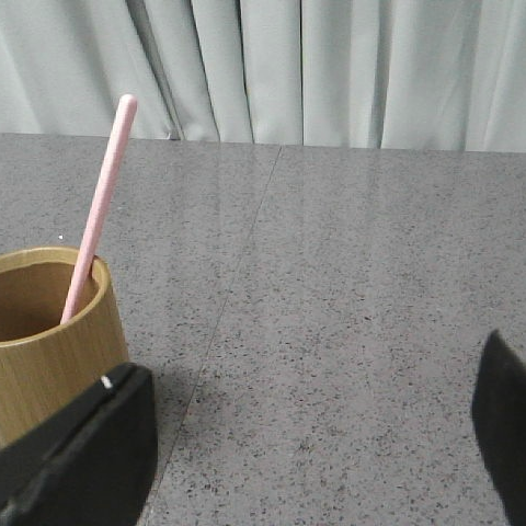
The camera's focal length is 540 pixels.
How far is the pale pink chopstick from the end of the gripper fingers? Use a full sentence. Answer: The separation between the fingertips and the pale pink chopstick measures 20.1 centimeters.
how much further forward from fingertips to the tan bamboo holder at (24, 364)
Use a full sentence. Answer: To be level with the tan bamboo holder, the gripper must still advance 11.9 centimeters.
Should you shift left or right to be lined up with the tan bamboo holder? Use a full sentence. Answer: To center on the tan bamboo holder, the arm must translate left.
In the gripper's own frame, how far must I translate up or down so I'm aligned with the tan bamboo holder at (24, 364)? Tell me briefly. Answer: Move 6.7 centimeters down.
